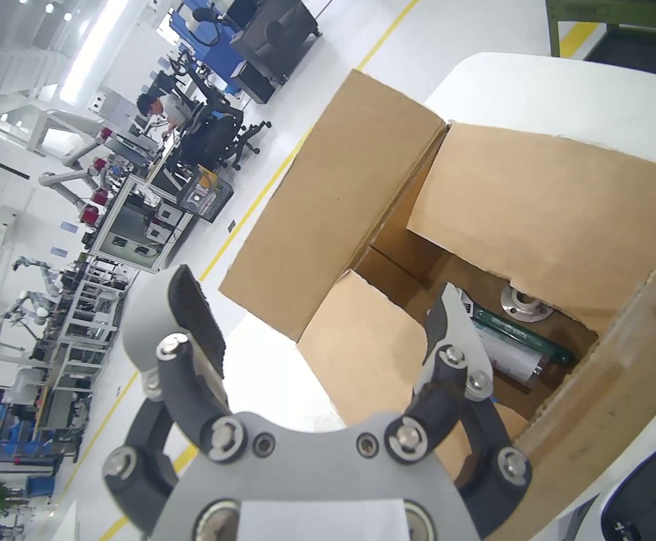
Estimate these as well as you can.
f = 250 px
point 128,239 or point 332,52 farther away = Point 128,239
point 344,58 → point 502,142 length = 8.9ft
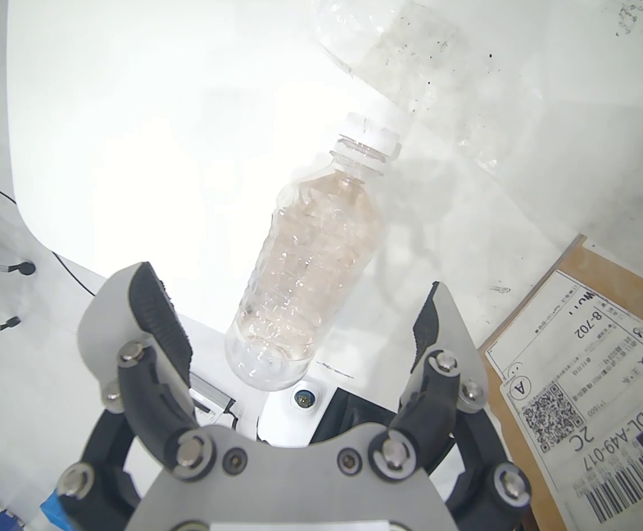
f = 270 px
point 110,379 or point 141,225 farther away = Point 141,225
point 197,503 → point 290,435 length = 2.6ft
